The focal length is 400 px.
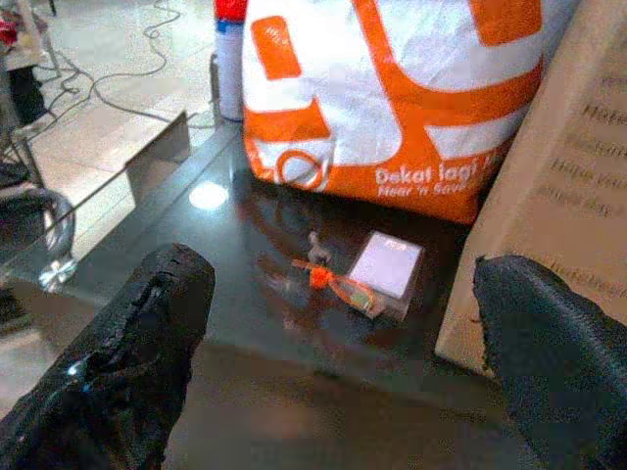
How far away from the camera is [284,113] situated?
17.87 inches

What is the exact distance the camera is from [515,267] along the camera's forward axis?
0.291ft

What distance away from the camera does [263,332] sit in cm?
33.3

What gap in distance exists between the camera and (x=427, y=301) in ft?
1.186

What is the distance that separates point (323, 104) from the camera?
16.70 inches

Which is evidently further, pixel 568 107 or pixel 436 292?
pixel 436 292

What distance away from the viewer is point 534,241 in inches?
9.71

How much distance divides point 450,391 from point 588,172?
0.603 ft

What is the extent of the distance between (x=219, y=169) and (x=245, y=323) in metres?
0.247

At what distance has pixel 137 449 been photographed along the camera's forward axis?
6.5cm

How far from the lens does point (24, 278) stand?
371 millimetres

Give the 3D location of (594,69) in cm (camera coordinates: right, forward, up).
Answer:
(13.6, 18.8, 7.7)

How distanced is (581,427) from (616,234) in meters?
0.202

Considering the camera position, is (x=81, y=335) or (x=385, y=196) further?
(x=385, y=196)

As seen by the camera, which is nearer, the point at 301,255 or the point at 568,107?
the point at 568,107

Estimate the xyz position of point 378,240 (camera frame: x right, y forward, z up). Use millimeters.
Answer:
(71, 417, -10)

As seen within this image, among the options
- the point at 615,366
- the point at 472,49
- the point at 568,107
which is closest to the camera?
the point at 615,366

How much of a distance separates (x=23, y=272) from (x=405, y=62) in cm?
40.6

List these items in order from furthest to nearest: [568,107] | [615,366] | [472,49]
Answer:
[472,49] → [568,107] → [615,366]

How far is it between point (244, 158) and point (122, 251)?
0.216m

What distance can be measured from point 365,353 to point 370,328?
0.92 inches

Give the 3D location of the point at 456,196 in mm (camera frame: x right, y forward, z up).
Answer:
(159, 433, 37)

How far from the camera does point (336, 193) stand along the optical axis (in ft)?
1.552
